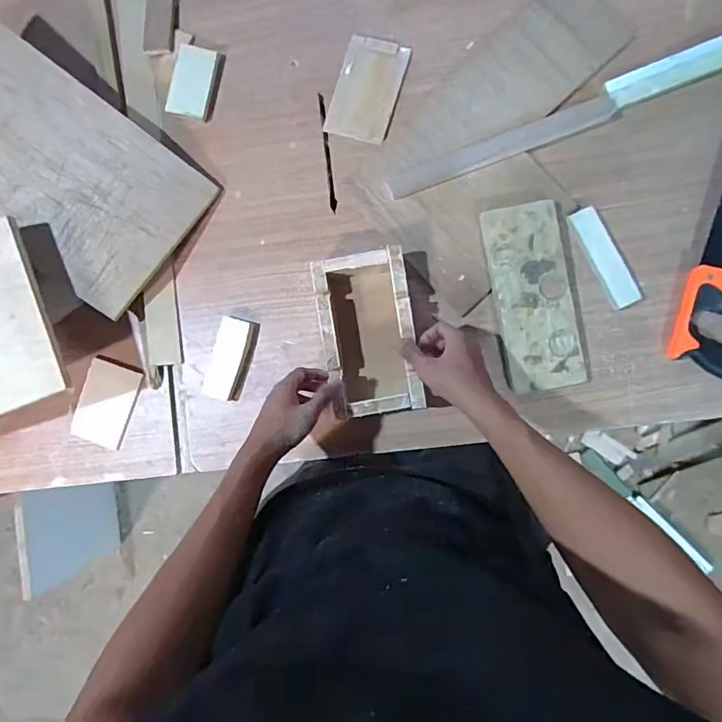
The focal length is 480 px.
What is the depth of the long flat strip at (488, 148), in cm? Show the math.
Edges: (389, 189), (615, 106)
Actual size parallel to the image plane ≈ 32.0 cm
Size in pixels = sqrt((615 - 389)^2 + (189 - 106)^2) = 241 px
Depth = focal length * actual size / size in pixels = 480 * 32.0 / 241 = 63.7 cm
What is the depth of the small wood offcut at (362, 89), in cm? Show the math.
Edges: (383, 39), (351, 139)
Actual size parallel to the image plane ≈ 14.5 cm
Size in pixels = sqrt((383 - 351)^2 + (139 - 39)^2) = 105 px
Depth = focal length * actual size / size in pixels = 480 * 14.5 / 105 = 66.3 cm
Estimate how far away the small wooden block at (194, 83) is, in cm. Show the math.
Edges: (202, 47), (185, 118)
Actual size parallel to the image plane ≈ 10.4 cm
Size in pixels = sqrt((202 - 185)^2 + (118 - 47)^2) = 73 px
Depth = focal length * actual size / size in pixels = 480 * 10.4 / 73 = 68.4 cm
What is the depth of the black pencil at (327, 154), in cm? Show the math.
Edges: (321, 93), (334, 214)
Actual size parallel to the image plane ≈ 17.1 cm
Size in pixels = sqrt((334 - 321)^2 + (214 - 93)^2) = 122 px
Depth = focal length * actual size / size in pixels = 480 * 17.1 / 122 = 67.3 cm
